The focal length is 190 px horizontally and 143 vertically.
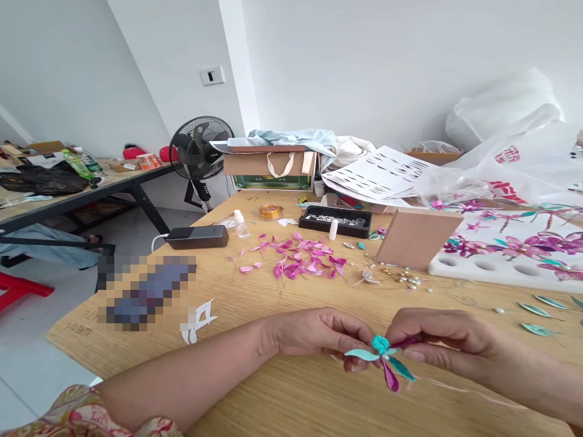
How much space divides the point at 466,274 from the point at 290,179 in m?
0.529

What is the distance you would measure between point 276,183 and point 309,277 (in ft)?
1.584

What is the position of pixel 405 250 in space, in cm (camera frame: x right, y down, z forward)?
(19.0, 7.3, 36.4)

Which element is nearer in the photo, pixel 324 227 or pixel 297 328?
pixel 297 328

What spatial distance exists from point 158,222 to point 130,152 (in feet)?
2.894

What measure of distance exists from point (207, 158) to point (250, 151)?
17.41 inches

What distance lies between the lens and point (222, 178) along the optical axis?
129.5cm

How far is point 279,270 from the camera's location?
0.372 metres

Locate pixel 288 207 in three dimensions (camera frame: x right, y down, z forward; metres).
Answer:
(-0.011, -0.045, 0.603)

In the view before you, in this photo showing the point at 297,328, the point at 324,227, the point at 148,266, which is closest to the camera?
the point at 297,328

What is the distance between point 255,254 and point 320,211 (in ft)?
0.821

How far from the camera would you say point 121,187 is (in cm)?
91.7

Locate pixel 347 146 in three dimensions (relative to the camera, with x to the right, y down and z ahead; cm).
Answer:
(19.0, -33.2, 70.4)

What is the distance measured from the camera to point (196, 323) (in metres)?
0.282

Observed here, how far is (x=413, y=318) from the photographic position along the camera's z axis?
0.639 feet

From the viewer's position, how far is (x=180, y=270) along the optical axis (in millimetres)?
360

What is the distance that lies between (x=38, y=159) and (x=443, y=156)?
264.1 cm

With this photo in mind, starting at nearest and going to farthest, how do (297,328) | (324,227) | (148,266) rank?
(297,328), (148,266), (324,227)

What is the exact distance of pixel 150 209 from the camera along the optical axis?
1150 millimetres

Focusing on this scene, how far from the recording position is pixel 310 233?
0.484 m

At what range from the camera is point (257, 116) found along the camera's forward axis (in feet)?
3.516

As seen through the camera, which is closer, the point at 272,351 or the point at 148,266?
the point at 272,351
